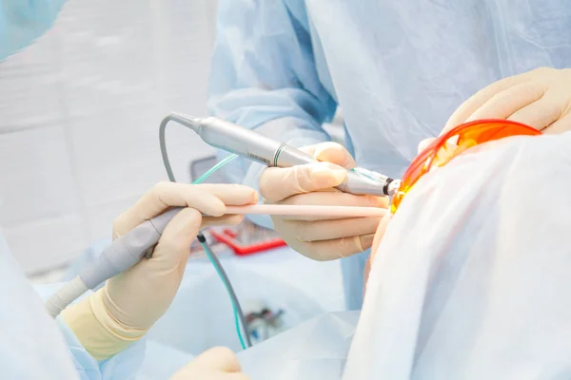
| the metal handpiece at (273, 152) aperture needed | 1.8 cm |
| length of the metal handpiece at (273, 152) | 17.5 cm |
| camera depth of the white latex glove at (157, 272) | 58.0 cm |
